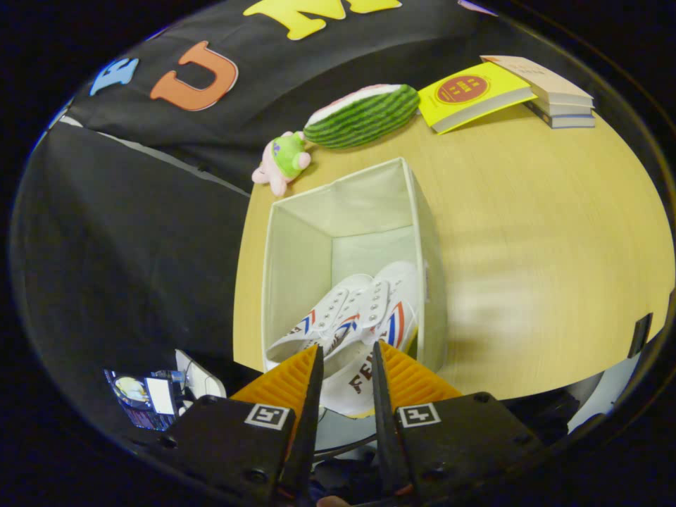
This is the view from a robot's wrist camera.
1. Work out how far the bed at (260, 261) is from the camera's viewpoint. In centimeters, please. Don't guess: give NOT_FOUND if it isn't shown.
NOT_FOUND
